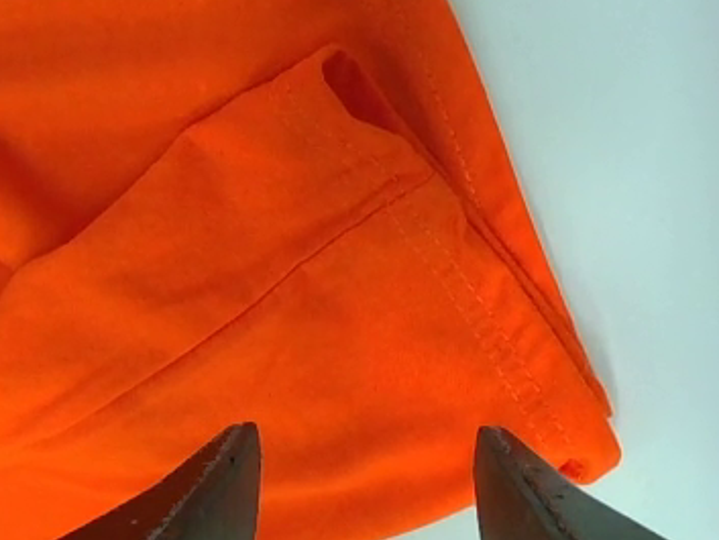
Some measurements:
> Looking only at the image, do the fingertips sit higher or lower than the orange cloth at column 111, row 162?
The fingertips are lower in the image.
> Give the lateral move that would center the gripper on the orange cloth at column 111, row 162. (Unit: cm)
Looks like 6.6 centimeters left.
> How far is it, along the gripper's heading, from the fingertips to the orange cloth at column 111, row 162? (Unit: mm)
86 millimeters more.
